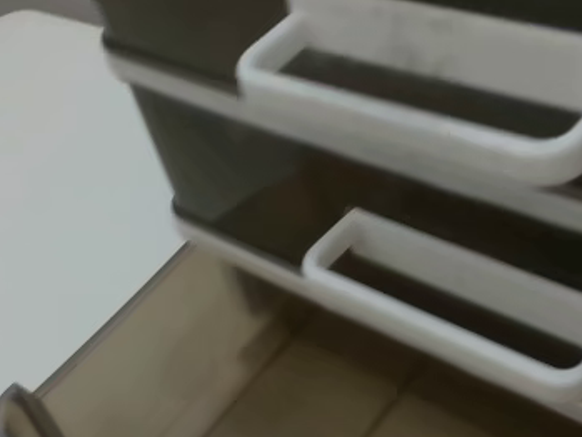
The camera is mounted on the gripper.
**Question:** Could you tell me how far apart the surface at [27, 79] and the surface at [44, 294] really are in cm?
**Answer:** roughly 21 centimetres

**Question:** Say the depth of the surface at [30, 314]. [cm]
**Answer:** roughly 54 centimetres

**Question:** Distance of the surface at [114, 132] from the lens in cm?
**Answer:** roughly 64 centimetres

**Question:** Please tell me whether the surface at [27, 79] or the surface at [352, 379] is farther from the camera.
**Answer:** the surface at [27, 79]

**Question:** Estimate how far from the lens the surface at [152, 200] is. [cm]
**Answer:** roughly 59 centimetres

**Question:** How far is the surface at [100, 107] from where the picture was taken in cm?
**Answer:** roughly 67 centimetres

**Question:** Compute the depth of the surface at [44, 294] in camera coordinates. [cm]
**Answer:** roughly 55 centimetres

**Question:** Checking: how far is the surface at [152, 200] from the surface at [114, 132] in cm?
**Answer:** roughly 8 centimetres

